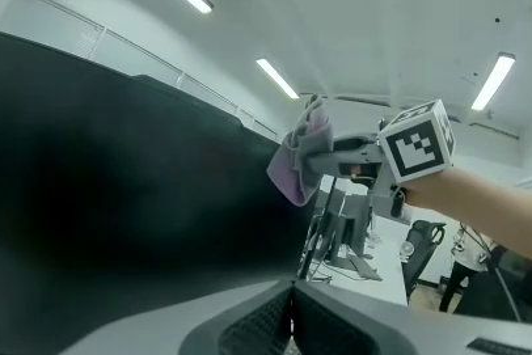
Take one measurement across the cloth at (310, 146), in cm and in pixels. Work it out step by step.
True size ≈ 13.2 cm
Edge pixels: (282, 193), (328, 118)
Size in the image = √((328 − 282)² + (193 − 118)²) = 88 px
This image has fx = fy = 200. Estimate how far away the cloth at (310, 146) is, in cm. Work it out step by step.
Depth = focal length × true size ÷ size in the image = 200 × 13.2 ÷ 88 = 30.0 cm
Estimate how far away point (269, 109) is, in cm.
427.7
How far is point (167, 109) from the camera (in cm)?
17.2
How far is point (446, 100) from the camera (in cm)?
308.5
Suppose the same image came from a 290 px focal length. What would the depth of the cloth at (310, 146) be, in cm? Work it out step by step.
Depth = focal length × true size ÷ size in the image = 290 × 13.2 ÷ 88 = 43.5 cm
